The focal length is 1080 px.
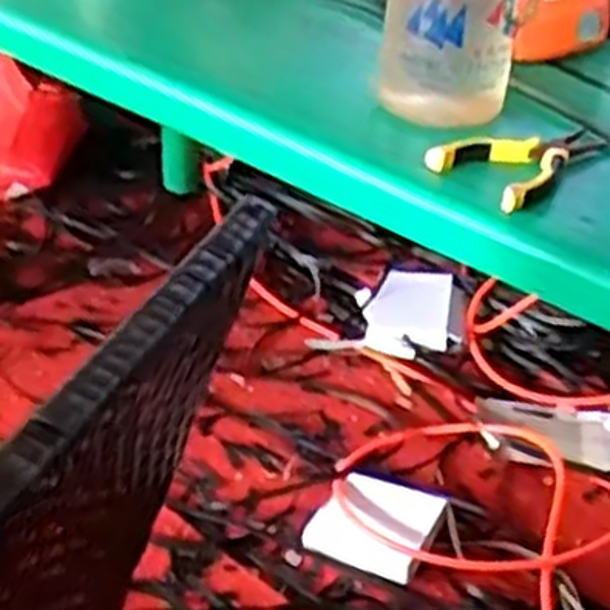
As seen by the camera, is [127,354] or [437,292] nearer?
[127,354]

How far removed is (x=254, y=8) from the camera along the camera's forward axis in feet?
3.72

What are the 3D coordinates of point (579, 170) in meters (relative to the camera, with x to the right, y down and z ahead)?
(0.214, -0.105, 0.830)

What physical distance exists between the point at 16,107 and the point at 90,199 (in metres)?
0.21

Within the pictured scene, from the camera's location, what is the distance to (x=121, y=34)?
115.3 centimetres

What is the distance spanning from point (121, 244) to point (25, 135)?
0.830ft

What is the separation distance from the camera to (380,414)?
4.570 feet

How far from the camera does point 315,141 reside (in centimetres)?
85.0

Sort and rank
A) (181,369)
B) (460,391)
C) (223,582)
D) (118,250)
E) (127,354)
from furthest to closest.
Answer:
(118,250)
(460,391)
(223,582)
(181,369)
(127,354)

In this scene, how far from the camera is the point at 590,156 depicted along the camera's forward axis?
85.4 cm

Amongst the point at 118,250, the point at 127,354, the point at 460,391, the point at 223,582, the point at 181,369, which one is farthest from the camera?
the point at 118,250

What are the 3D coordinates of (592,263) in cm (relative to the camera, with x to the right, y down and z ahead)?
(19.6, -2.8, 72.6)

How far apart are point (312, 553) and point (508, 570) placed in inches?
8.24

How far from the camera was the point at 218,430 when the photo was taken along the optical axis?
1342mm

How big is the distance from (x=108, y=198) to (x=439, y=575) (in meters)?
1.02

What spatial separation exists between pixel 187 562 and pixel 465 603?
0.954 ft

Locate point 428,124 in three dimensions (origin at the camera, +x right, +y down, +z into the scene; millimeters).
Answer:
(105, -153, 911)

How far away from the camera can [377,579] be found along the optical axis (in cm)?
112.8

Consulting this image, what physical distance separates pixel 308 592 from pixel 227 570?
8.8 centimetres

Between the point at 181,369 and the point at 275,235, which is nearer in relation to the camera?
the point at 181,369

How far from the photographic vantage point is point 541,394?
1.42 metres

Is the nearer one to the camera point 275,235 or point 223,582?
point 223,582

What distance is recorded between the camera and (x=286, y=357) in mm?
1469
